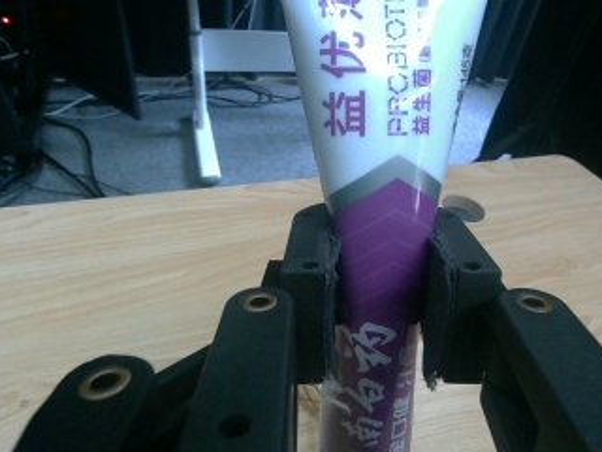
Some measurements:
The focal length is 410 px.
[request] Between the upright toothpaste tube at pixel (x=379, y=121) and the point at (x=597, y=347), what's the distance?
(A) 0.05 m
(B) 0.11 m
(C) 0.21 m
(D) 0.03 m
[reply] A
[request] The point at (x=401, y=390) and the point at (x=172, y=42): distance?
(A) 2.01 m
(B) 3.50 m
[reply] A
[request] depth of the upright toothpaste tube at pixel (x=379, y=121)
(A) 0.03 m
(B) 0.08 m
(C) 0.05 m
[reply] B
